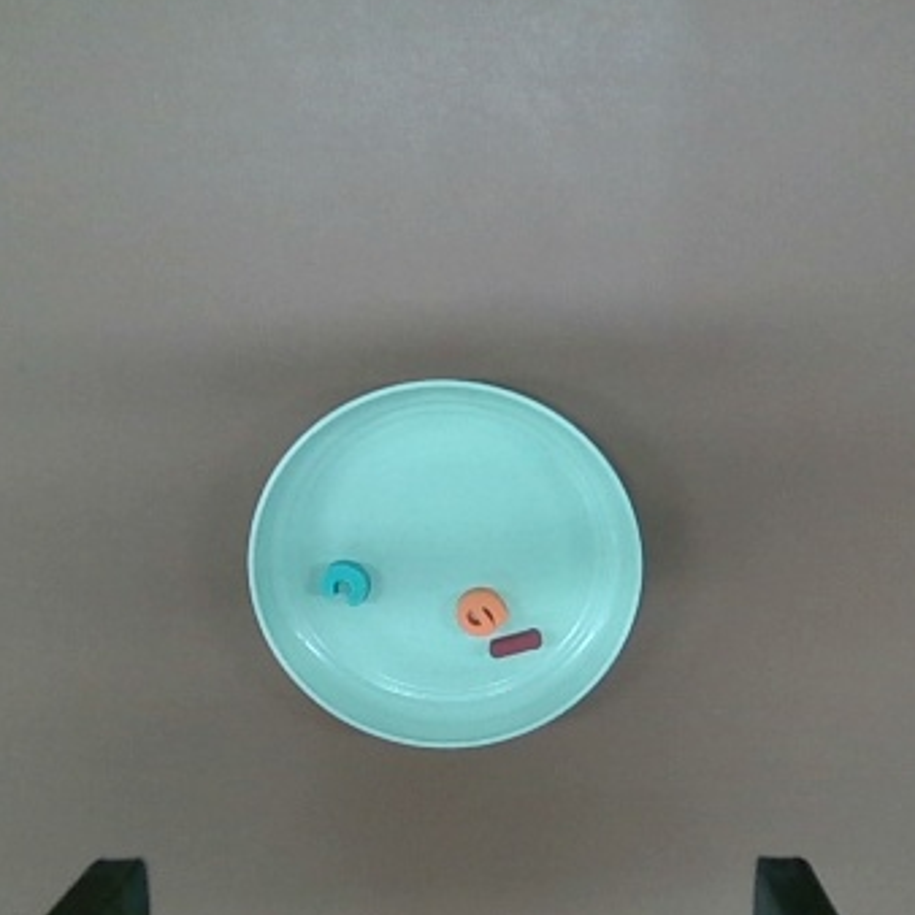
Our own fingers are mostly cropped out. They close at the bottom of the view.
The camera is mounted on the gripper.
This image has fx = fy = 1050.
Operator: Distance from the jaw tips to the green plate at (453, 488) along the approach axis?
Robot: It's 0.376 m.
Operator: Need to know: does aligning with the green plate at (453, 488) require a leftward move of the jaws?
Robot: Yes.
